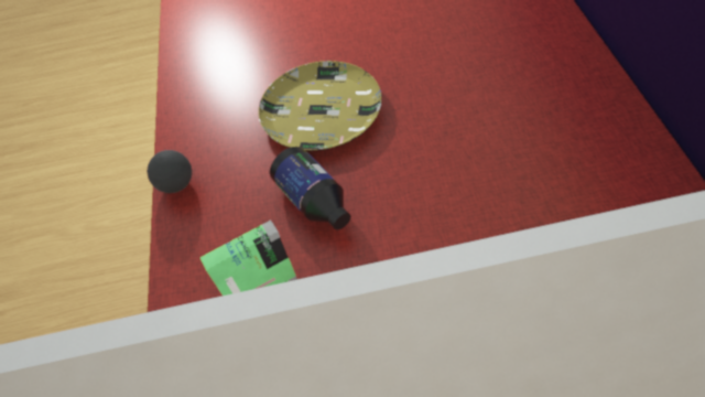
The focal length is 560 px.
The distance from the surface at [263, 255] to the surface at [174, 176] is 24 centimetres.
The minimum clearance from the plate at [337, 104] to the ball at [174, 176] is 13 centimetres.
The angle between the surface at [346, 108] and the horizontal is 0°.
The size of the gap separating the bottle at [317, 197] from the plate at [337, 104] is 2 centimetres.
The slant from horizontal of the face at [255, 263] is 90°.
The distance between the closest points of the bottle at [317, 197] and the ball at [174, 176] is 13 centimetres.
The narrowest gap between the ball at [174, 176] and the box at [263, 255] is 21 centimetres.
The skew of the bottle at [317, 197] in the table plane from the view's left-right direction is 53°.
